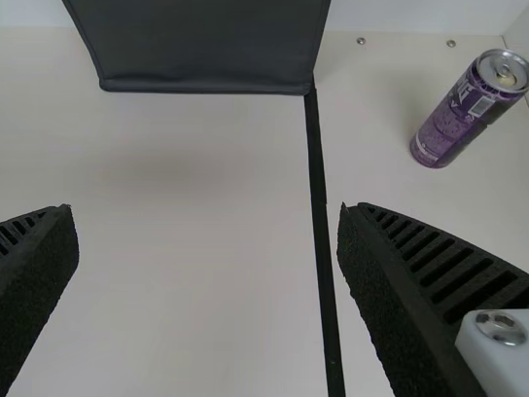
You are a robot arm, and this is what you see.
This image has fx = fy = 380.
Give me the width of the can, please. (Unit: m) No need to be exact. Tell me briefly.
In reality, the can is 0.05 m wide.
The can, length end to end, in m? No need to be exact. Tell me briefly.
The maximum extent of the can is roughly 0.16 m.
